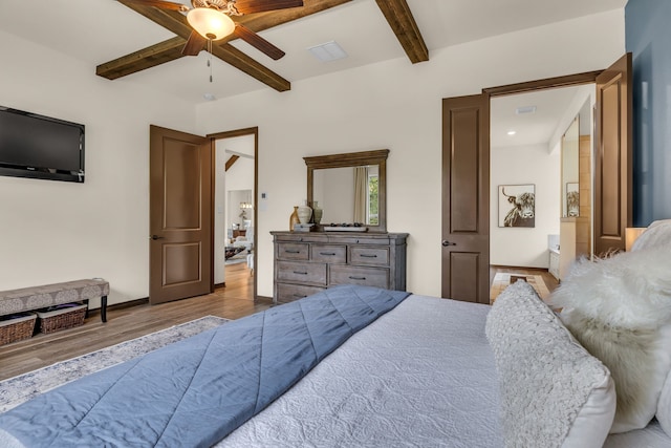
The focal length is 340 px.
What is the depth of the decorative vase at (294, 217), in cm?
418.8
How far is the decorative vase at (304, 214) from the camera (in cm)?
409.0
